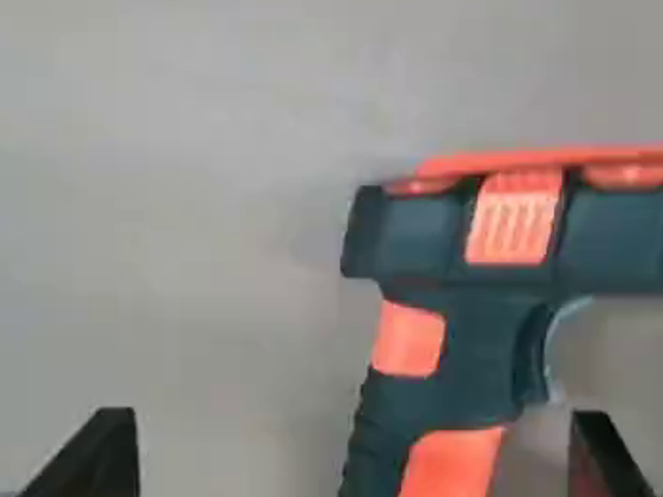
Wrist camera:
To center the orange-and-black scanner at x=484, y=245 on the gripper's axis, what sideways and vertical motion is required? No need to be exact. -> It's 3 centimetres right and 3 centimetres up.
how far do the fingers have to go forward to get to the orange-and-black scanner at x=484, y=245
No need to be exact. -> About 5 centimetres along the axis.
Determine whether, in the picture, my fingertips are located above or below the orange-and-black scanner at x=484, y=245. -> The fingertips appear below the orange-and-black scanner at x=484, y=245 in the picture.
